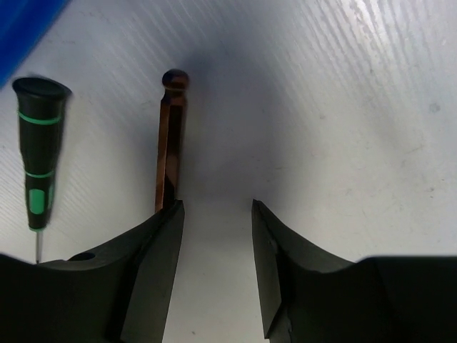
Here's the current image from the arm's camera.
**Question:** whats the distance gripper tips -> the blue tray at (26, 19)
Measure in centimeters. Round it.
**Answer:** 11 cm

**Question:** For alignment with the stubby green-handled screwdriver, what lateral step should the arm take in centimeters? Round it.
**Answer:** left by 7 cm

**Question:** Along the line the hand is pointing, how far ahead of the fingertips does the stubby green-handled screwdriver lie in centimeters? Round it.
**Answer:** 2 cm

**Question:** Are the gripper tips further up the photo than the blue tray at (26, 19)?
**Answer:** no

